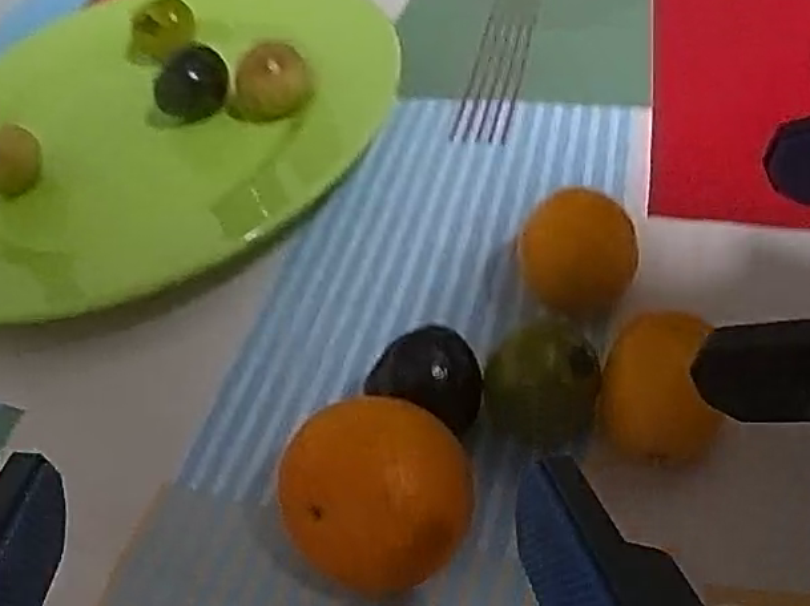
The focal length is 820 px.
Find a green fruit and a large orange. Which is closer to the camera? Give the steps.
Green fruit: pixel (547, 372), depth ~ 17.0 cm
Large orange: pixel (377, 497), depth ~ 14.9 cm
Comparison: 14.9 < 17.0
Answer: large orange
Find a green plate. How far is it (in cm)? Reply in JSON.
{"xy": [140, 203], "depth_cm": 28.4}
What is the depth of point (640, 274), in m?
0.21
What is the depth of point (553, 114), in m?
0.27
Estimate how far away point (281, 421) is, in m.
0.21
